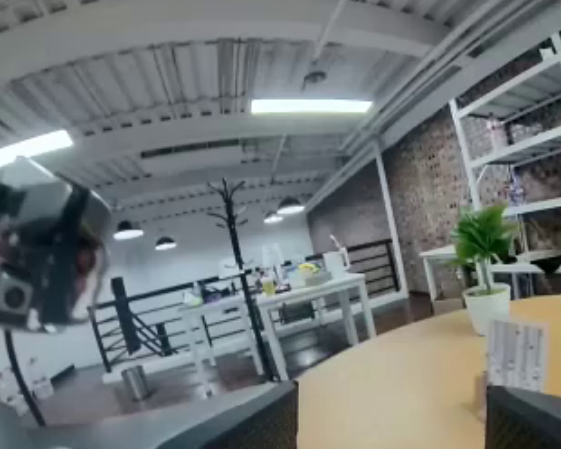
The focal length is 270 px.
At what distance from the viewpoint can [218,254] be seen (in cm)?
627.3

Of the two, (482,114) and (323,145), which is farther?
(323,145)

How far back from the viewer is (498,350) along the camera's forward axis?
0.213 meters

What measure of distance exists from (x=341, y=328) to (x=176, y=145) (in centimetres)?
329.0

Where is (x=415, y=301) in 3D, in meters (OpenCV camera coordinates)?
(1.849, 1.094, 3.433)

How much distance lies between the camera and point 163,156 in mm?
3981

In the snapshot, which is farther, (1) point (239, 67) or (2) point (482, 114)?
(1) point (239, 67)

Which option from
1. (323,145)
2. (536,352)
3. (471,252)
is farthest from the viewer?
(323,145)

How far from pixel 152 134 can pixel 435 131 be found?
3527 mm

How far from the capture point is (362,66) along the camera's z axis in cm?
294.6

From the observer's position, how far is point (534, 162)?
5.320 ft

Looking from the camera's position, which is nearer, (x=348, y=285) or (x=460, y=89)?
(x=348, y=285)

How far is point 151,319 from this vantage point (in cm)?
524.4

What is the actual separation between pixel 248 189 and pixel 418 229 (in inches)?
143.33

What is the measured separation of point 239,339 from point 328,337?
117.8 cm

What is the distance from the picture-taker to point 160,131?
3643 mm

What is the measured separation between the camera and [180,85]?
3.042 meters

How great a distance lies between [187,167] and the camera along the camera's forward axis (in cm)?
448.8

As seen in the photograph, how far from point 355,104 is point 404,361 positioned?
270.6 cm

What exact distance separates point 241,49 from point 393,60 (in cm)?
167.5

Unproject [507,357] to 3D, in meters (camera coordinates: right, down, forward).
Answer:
(0.234, 0.146, 0.202)

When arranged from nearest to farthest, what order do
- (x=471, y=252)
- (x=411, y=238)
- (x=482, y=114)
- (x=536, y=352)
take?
(x=536, y=352) < (x=471, y=252) < (x=482, y=114) < (x=411, y=238)

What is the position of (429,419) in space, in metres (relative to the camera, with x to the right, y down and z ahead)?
(0.184, 0.272, 0.280)
